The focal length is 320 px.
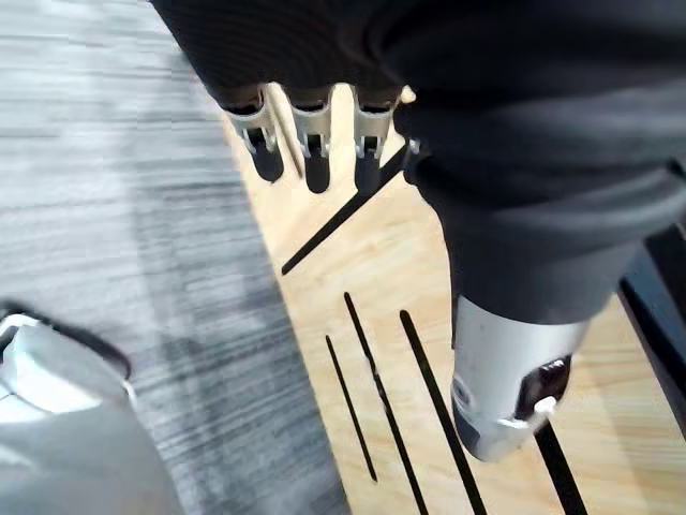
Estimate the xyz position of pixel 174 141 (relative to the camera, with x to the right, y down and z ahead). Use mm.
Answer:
(-407, -289, 744)

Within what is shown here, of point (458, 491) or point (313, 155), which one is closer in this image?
point (313, 155)

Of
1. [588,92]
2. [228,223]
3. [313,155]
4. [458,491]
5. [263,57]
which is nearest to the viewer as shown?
[588,92]

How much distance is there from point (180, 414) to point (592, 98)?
0.698m

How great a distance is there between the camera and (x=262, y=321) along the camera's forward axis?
0.707m

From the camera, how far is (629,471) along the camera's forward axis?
225 millimetres

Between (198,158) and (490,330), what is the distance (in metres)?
0.829

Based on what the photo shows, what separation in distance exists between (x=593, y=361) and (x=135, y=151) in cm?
84.3

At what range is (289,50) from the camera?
75 millimetres

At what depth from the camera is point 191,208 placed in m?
0.709

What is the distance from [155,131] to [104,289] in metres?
0.373

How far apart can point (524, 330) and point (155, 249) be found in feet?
2.361

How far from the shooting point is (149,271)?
630 mm

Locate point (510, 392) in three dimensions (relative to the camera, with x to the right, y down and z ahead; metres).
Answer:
(0.041, 0.032, 0.085)

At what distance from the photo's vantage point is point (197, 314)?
0.649 m

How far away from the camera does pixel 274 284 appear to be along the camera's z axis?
0.746m

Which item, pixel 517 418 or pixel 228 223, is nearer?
pixel 517 418

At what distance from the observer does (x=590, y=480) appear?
247 mm

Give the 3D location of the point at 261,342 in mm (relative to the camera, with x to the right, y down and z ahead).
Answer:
(-195, 161, 693)

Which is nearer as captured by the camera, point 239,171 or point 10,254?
point 10,254

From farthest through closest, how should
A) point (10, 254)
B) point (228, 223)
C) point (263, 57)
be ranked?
point (228, 223) > point (10, 254) > point (263, 57)

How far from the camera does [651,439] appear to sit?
0.211 m

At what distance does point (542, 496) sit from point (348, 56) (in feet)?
1.209
